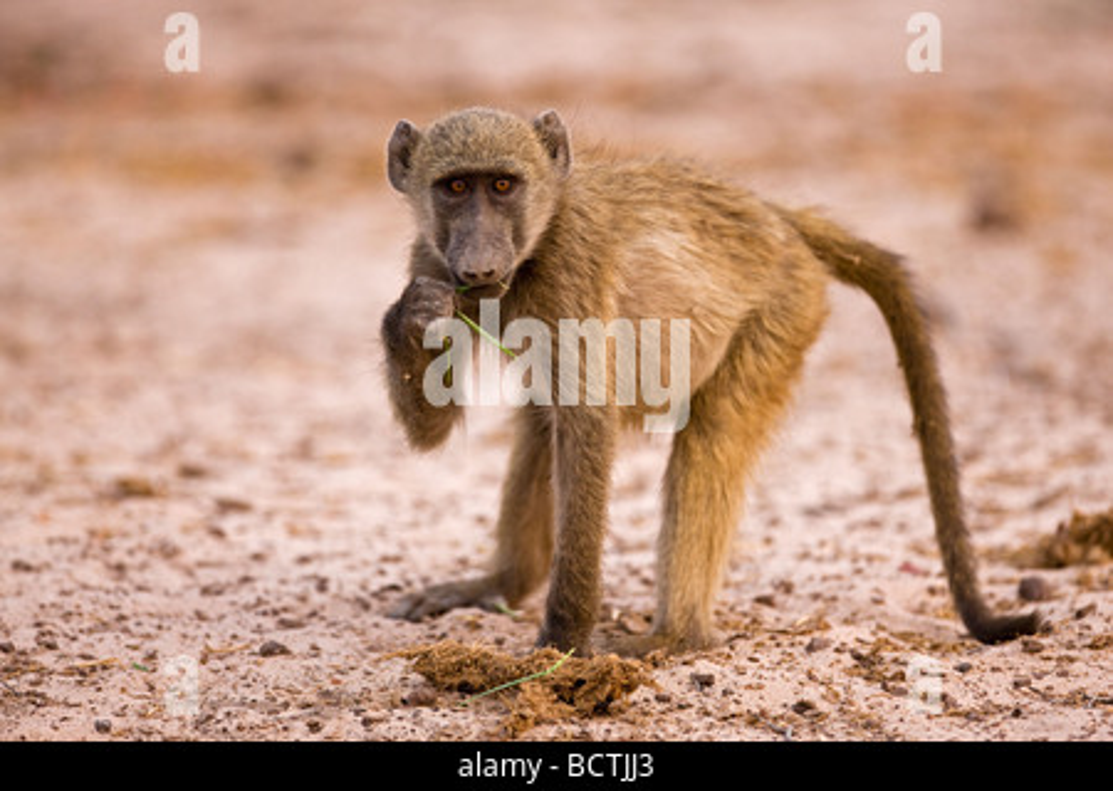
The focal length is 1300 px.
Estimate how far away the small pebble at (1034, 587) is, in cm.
544.1
